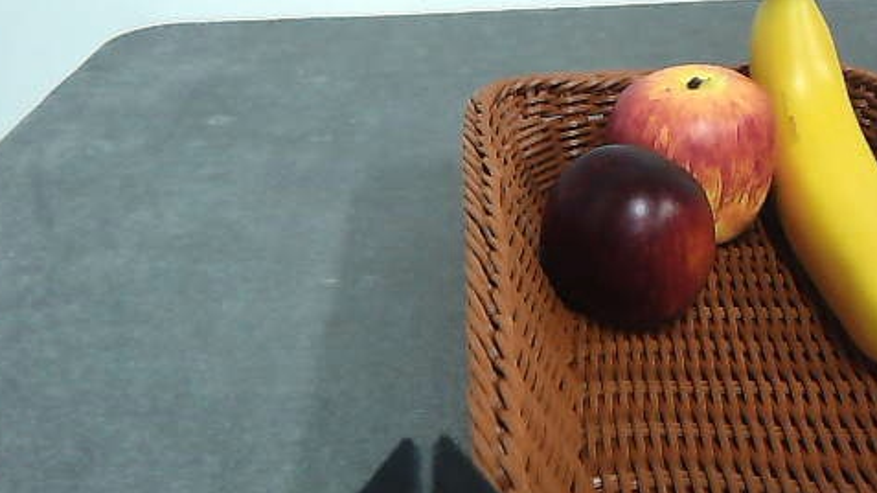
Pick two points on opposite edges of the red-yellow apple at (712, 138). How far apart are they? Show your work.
Real size ≈ 7.0 cm
Endpoints: (645, 74), (768, 192)
Apparent size = √((768 - 645)² + (192 - 74)²) = 170 px
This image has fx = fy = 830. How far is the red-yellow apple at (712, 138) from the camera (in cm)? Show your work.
Distance = focal length · real size / apparent size = 830 · 7.0 / 170 = 34.2 cm
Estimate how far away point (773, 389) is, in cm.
28.9
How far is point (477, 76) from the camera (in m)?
0.58
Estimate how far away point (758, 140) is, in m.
0.33
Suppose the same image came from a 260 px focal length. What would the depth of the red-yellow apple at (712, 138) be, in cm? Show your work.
Distance = focal length · real size / apparent size = 260 · 7.0 / 170 = 10.7 cm
